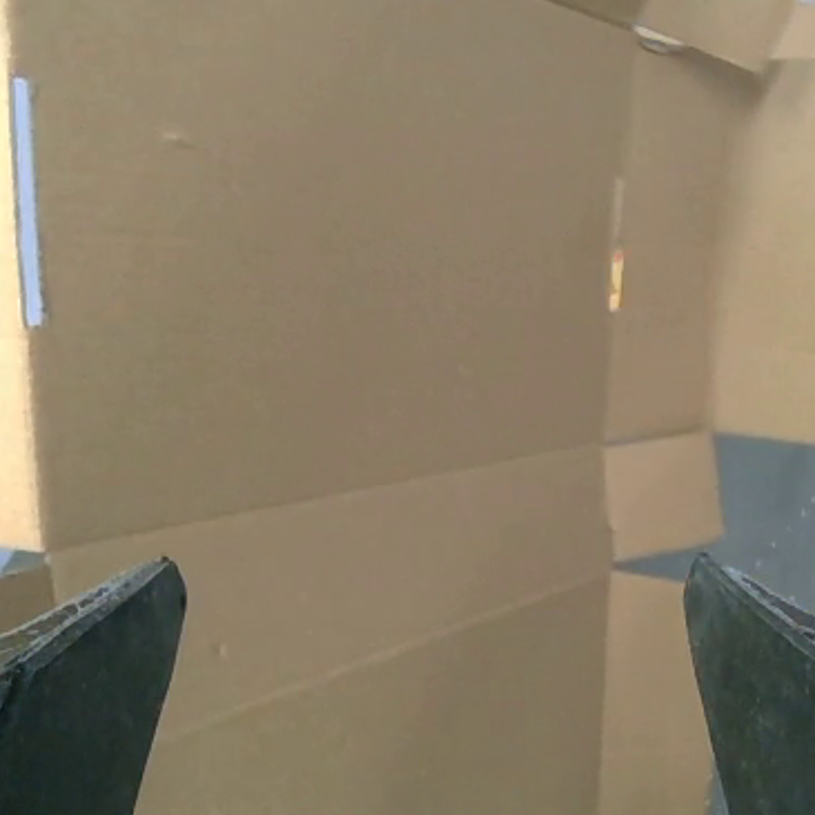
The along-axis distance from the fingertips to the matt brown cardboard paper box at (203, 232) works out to twelve centimetres.
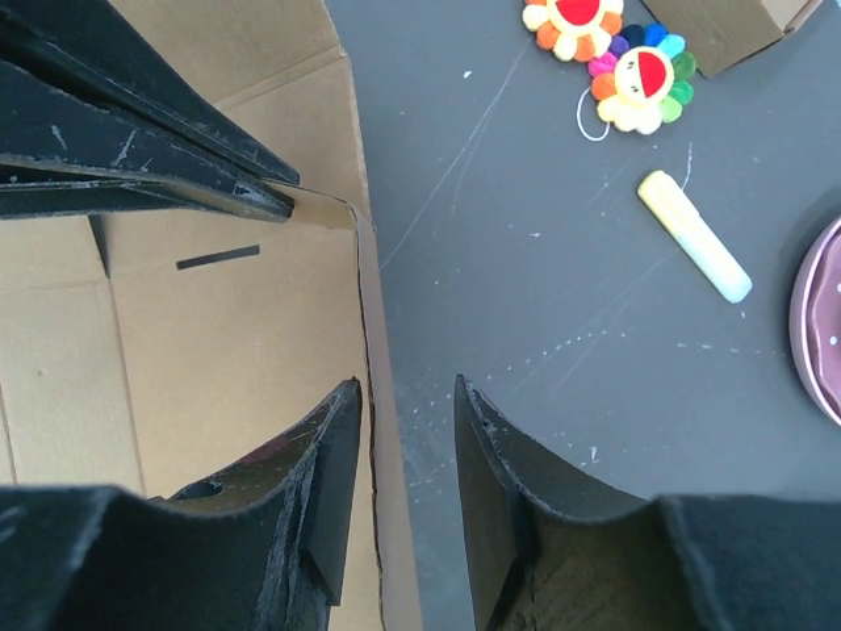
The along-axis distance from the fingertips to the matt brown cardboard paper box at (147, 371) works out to seven centimetres.
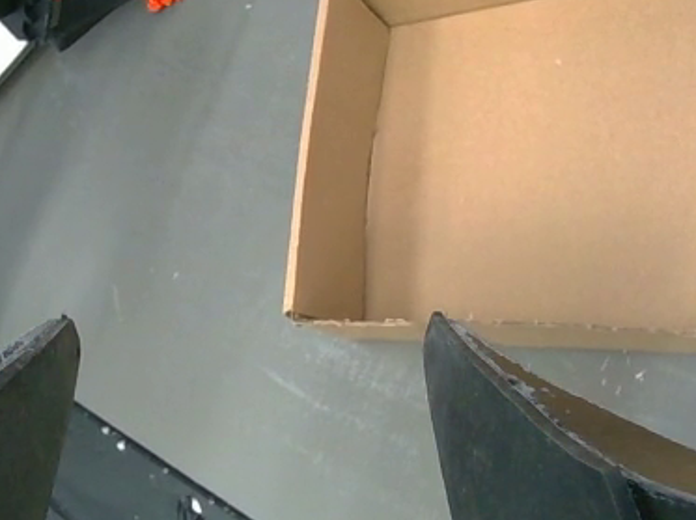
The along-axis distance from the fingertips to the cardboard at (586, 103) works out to nineteen centimetres.
